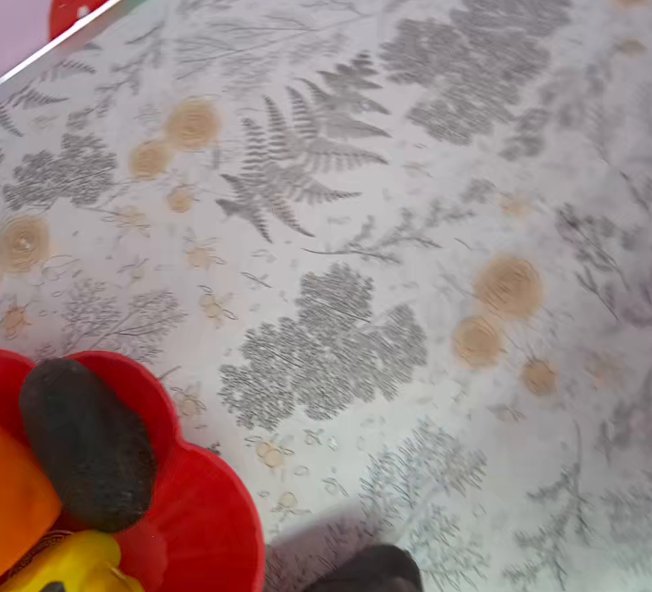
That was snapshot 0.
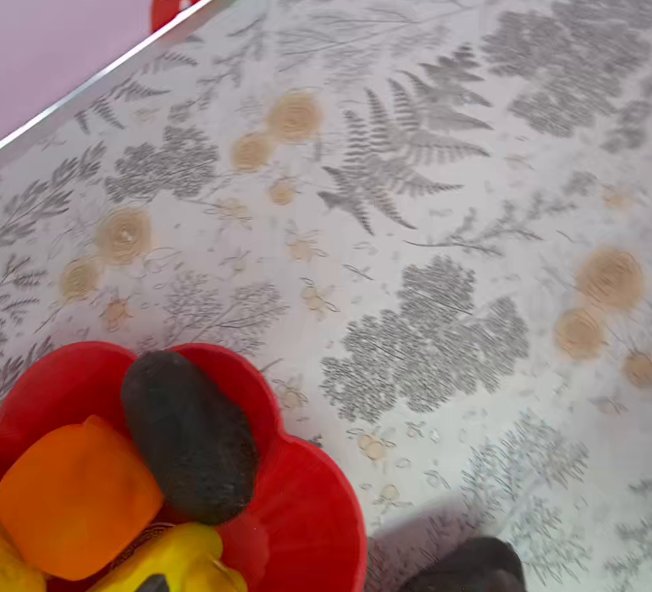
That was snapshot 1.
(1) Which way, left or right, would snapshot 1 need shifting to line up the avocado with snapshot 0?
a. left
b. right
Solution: a.
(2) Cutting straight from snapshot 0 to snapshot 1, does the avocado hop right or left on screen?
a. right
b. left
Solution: a.
